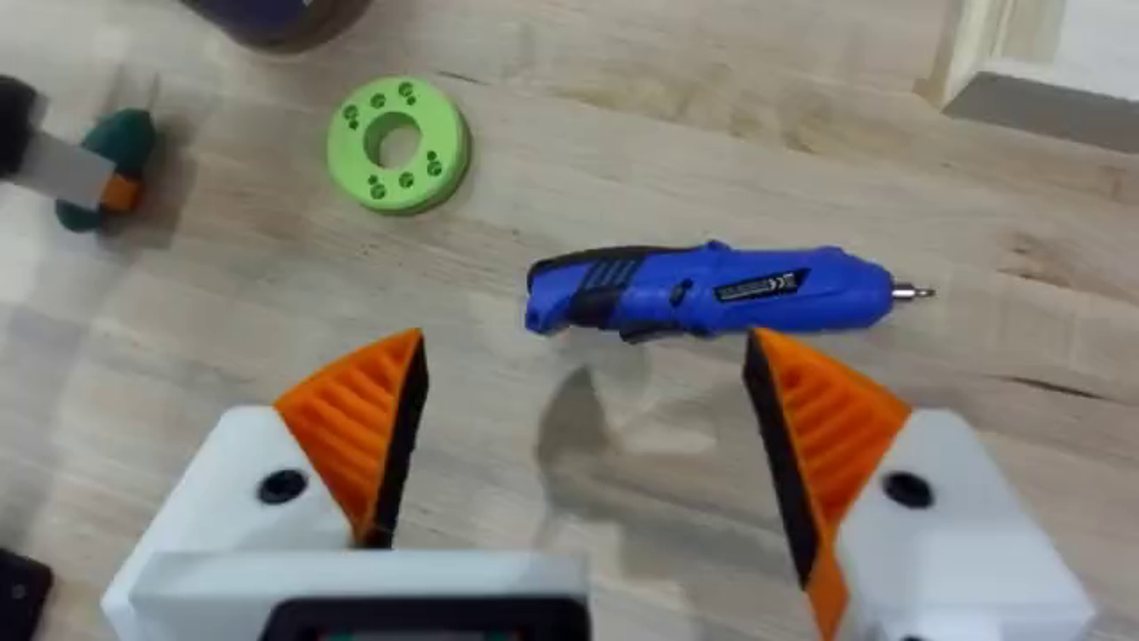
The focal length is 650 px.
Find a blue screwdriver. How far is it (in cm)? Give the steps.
Position in the image: (709, 291)
Opposite edges: (530, 298), (894, 280)
Span in the image = √((894 − 530)² + (298 − 280)²) = 364 px
Physical span ≈ 19.7 cm
Depth = focal length × physical span / span in the image = 650 × 19.7 / 364 = 35.2 cm
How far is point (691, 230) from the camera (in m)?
0.40
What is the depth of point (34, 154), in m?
0.35
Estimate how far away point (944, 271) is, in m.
0.38
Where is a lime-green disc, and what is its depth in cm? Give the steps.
Position in the image: (394, 104)
Opposite edges: (328, 145), (467, 145)
Span in the image = 467 − 328 = 139 px
Physical span ≈ 9.0 cm
Depth = focal length × physical span / span in the image = 650 × 9.0 / 139 = 42.1 cm
